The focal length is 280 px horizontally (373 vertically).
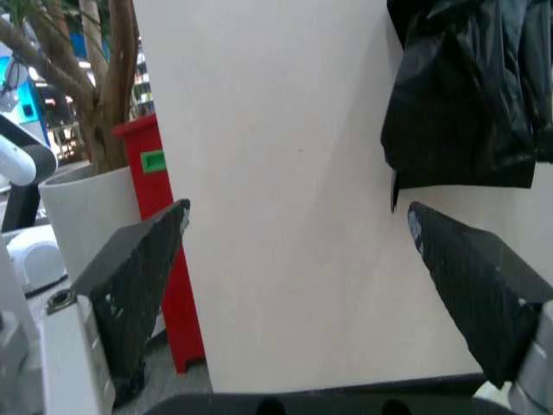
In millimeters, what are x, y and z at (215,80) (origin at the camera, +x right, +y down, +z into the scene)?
(-112, -182, 535)

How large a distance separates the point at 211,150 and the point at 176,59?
0.142m

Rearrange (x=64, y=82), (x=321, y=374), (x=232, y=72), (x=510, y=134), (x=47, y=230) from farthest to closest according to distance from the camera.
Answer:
(x=47, y=230) → (x=64, y=82) → (x=321, y=374) → (x=232, y=72) → (x=510, y=134)

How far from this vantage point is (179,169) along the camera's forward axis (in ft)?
1.921

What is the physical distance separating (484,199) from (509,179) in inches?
3.47

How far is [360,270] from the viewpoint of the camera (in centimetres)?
59.7

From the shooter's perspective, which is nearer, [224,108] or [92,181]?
[224,108]

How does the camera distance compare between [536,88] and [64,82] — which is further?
[64,82]

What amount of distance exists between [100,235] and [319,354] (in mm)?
651

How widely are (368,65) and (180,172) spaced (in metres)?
0.400

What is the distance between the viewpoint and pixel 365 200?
562 mm

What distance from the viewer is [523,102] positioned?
1.288 ft

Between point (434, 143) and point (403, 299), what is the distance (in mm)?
304

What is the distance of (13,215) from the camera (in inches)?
63.99

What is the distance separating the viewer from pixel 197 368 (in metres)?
0.862

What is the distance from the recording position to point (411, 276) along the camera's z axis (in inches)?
23.28

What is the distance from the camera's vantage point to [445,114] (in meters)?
0.386

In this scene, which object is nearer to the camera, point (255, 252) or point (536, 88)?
point (536, 88)

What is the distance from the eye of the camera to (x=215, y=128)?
556 millimetres

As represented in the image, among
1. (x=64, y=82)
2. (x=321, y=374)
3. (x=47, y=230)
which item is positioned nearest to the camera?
(x=321, y=374)

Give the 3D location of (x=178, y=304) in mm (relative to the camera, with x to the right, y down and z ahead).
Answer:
(-276, 207, 804)

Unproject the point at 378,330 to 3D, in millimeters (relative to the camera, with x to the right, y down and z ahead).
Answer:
(234, 205, 627)

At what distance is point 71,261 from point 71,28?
0.558 m
